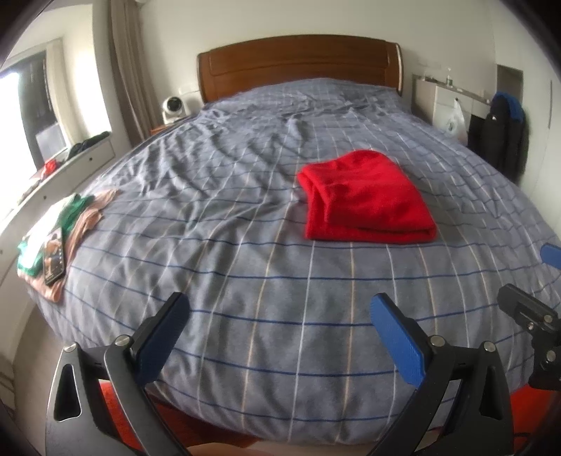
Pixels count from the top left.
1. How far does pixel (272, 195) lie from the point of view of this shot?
369 mm
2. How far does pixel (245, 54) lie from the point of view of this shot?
1323 mm
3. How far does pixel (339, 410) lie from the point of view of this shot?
142 mm
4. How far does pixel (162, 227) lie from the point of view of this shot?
330 mm
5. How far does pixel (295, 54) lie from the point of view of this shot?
1283 mm
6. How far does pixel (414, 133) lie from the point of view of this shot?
613 mm
